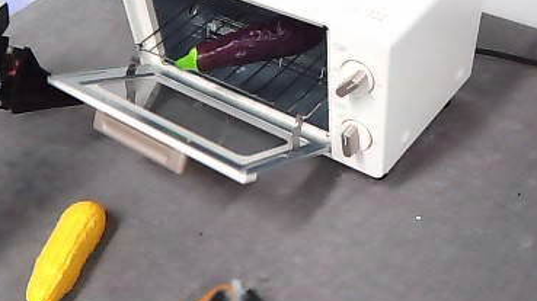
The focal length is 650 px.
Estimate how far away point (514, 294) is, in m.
0.61
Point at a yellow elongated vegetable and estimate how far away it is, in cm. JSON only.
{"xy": [74, 239], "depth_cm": 67.0}
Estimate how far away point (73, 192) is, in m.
0.76
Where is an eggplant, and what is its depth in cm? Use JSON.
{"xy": [278, 37], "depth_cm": 68.5}
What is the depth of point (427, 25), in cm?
61.2
